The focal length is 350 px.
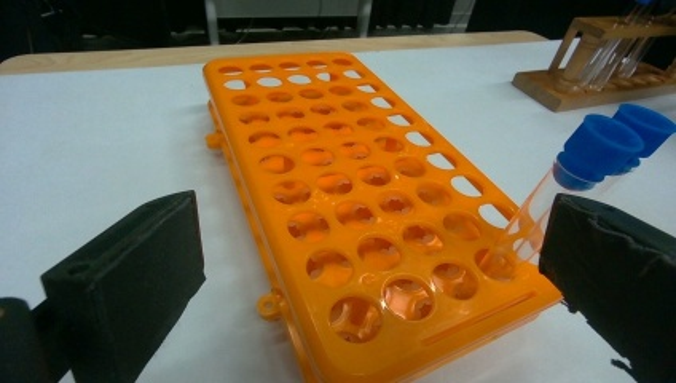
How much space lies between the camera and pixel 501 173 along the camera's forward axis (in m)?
0.277

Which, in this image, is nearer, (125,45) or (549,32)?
(549,32)

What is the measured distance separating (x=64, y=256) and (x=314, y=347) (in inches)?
5.97

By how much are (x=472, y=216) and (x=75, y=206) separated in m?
0.224

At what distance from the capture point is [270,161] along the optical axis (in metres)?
0.184

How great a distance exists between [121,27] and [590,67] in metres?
1.802

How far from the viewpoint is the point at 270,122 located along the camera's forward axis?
0.206 metres

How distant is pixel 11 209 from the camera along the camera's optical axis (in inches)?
7.78

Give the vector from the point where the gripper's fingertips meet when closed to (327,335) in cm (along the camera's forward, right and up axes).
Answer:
(0.2, -1.3, -4.1)

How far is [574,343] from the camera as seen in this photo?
177 millimetres

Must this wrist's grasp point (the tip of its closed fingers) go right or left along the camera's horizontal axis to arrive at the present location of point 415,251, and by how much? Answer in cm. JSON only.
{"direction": "right", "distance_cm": 2.3}

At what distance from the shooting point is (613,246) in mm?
67

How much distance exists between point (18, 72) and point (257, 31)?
190.7cm

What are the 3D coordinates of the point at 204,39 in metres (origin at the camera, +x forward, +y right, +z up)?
(1.921, -0.744, 0.855)

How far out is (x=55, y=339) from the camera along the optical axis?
0.183ft

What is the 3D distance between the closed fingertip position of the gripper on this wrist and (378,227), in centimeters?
4.3

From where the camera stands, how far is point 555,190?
3.94 inches

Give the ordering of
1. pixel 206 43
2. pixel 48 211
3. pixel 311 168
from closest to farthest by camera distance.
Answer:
pixel 311 168, pixel 48 211, pixel 206 43

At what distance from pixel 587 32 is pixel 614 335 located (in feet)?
1.201

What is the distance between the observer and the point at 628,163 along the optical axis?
0.325ft

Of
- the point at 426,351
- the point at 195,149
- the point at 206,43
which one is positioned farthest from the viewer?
the point at 206,43

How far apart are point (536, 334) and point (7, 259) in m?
0.274

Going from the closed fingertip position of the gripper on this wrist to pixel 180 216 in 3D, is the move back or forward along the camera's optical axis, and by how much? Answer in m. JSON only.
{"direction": "back", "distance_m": 0.034}

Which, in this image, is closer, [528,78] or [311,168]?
[311,168]

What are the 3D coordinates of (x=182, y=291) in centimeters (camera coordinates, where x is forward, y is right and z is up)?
(7.9, -3.6, -2.3)

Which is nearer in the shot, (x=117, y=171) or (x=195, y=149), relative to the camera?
(x=117, y=171)

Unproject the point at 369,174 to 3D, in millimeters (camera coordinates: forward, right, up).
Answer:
(185, 16, 9)
